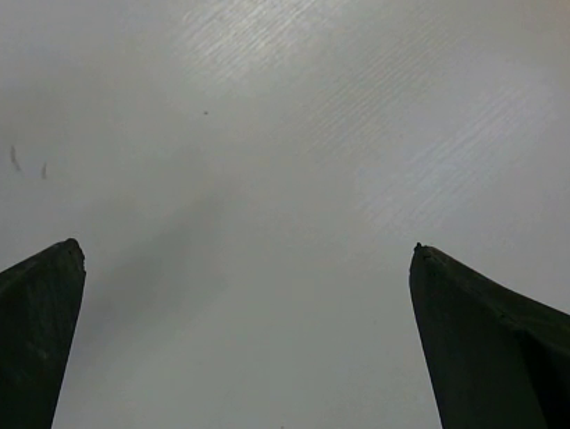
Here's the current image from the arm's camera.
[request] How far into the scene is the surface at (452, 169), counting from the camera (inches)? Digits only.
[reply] 14.1
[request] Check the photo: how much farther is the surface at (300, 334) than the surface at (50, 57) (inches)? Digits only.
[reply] 3.0
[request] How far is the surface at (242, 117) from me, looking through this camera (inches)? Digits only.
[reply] 12.5
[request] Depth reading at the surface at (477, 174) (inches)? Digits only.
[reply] 14.4
